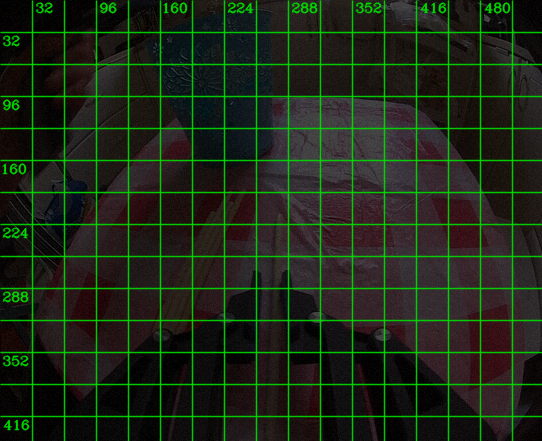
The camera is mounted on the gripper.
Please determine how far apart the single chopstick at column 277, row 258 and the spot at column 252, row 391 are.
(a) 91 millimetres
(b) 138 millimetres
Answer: (a)
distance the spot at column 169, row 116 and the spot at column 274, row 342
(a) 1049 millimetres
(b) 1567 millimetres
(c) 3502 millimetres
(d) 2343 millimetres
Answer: (b)
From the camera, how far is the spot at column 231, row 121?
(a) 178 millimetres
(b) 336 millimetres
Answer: (a)
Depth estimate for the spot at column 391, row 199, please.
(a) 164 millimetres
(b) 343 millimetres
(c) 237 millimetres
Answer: (a)
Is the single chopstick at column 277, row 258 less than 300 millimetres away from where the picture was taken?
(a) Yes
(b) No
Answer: (a)
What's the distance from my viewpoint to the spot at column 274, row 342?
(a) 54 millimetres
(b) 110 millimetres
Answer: (b)
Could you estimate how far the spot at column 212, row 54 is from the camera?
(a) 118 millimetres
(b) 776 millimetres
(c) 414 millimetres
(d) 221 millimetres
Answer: (a)
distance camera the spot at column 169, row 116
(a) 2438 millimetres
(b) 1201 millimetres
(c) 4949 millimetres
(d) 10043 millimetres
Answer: (b)
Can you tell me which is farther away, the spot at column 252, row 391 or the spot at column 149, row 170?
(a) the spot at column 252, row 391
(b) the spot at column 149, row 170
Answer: (b)
